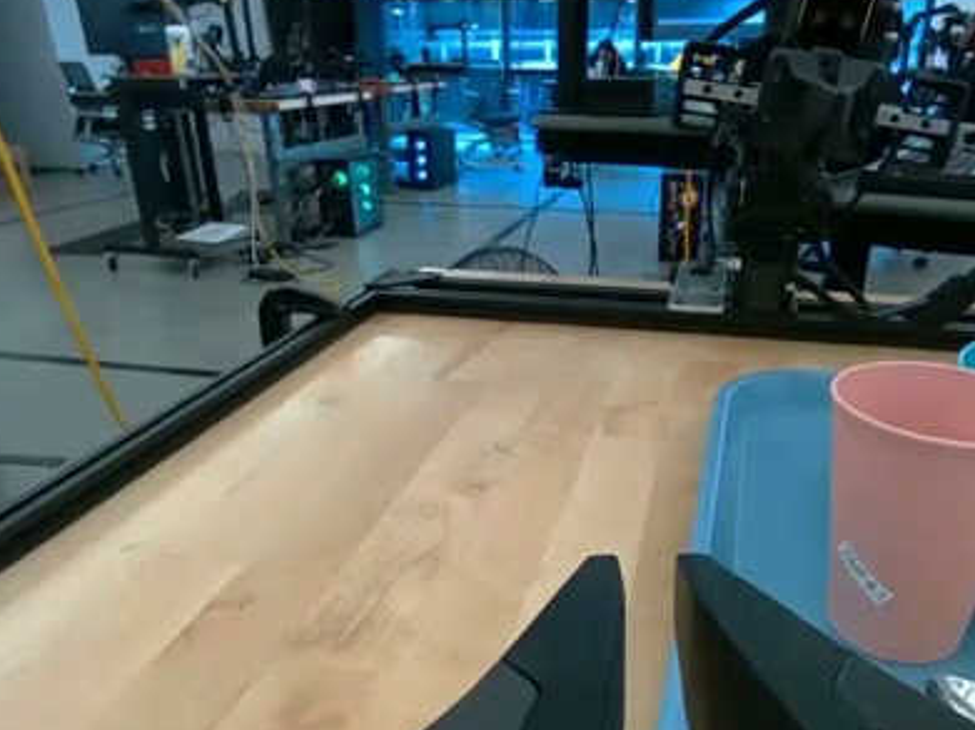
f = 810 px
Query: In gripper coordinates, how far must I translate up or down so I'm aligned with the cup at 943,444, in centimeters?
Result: down by 4.2
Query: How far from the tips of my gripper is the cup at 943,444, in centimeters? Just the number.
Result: 21.2
